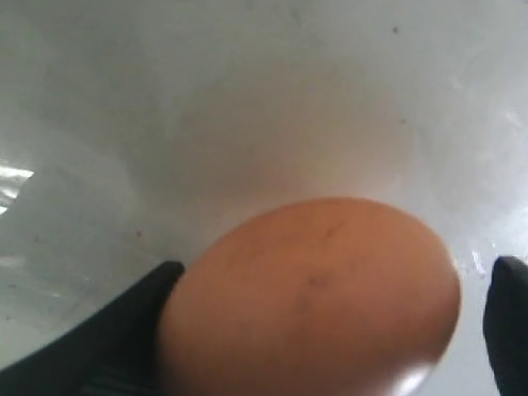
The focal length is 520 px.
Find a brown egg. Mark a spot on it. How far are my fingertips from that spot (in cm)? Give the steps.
Where the fingertips would meet: at (337, 294), depth ≈ 12.0 cm
Brown egg: at (316, 315), depth ≈ 8.8 cm
Ahead = object depth − fingertip depth = 8.8 − 12.0 = -3.2 cm
Right of the fingertips ≈ -0.3 cm
Down from the fingertips ≈ -0.5 cm
Straight-line distance = √(ahead² + right² + down²) = √((-3.2)² + (-0.3)² + (-0.5)²) = 3.3 cm
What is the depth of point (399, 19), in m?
0.082
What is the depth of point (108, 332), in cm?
8.6
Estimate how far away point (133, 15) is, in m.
0.076
